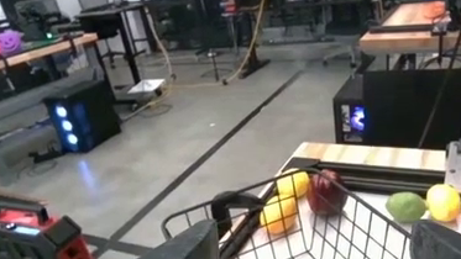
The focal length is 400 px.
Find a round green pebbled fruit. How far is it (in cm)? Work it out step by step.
Position in the image: (406, 205)
Endpoints: (387, 207), (425, 207)
Span in pixels = 425 - 387 = 38 px
True span ≈ 5.7 cm
Depth = focal length * true span / span in pixels = 400 * 5.7 / 38 = 60.0 cm
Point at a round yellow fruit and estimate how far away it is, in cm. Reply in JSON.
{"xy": [444, 202], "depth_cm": 59.7}
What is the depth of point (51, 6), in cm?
362.7
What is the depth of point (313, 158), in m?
0.852
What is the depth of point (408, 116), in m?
1.813
